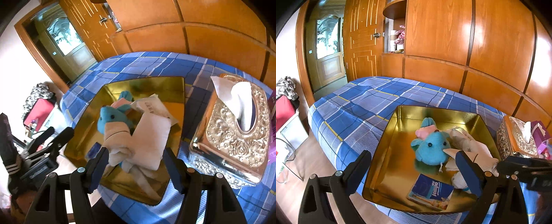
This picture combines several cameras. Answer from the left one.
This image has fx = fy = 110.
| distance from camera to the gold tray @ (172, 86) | 26.8 cm. |
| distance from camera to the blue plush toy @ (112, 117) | 22.5 cm. |
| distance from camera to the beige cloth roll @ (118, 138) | 16.5 cm. |
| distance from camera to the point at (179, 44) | 37.0 cm. |
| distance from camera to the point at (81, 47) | 252.0 cm. |
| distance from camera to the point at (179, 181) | 6.4 cm. |
